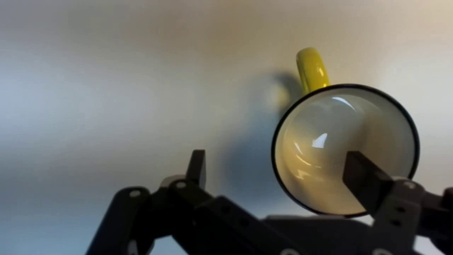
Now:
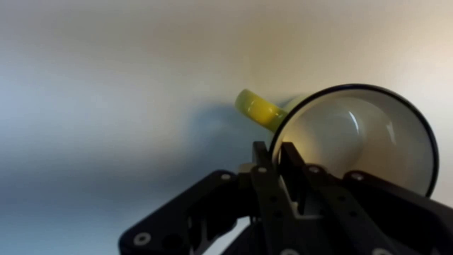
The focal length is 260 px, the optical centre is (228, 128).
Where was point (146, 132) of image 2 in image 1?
[163, 137]
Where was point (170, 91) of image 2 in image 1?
[172, 96]
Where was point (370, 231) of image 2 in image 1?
on the gripper
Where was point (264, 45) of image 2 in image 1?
[240, 34]
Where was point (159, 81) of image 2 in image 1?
[161, 91]
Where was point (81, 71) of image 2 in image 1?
[98, 100]
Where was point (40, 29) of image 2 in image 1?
[57, 75]
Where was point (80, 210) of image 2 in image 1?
hidden
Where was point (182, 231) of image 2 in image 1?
on the gripper
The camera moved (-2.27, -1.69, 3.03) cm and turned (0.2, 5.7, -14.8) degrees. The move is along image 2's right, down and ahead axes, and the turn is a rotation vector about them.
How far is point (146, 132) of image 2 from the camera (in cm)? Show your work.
In image 1: (163, 137)
Lens distortion: small
Without the rotation = (163, 137) rotated by (-0.2, -5.7, 14.8) degrees = (135, 117)
Parallax in y = 117 − 132 = -15 px
Pixels from centre = 117 − 128 = -11 px
Depth = (focal length × move down − pixels from centre × move ahead) / parallax = (260 × (-1.69) − (-11) × 3.03) / (-15) = (-439.4 − (-33.33)) / (-15) = -406.07 / (-15) = 27.1 cm
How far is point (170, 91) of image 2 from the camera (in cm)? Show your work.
In image 1: (172, 96)
Lens distortion: small
Without the rotation = (172, 96) rotated by (-0.2, -5.7, 14.8) degrees = (155, 79)
Parallax in x = 155 − 170 = -15 px
Pixels from centre = 155 − 228 = -73 px
Depth = (focal length × move right − pixels from centre × move ahead) / parallax = (260 × (-2.27) − (-73) × 3.03) / (-15) = (-590.2 − (-221.19)) / (-15) = -369.01 / (-15) = 24.6 cm
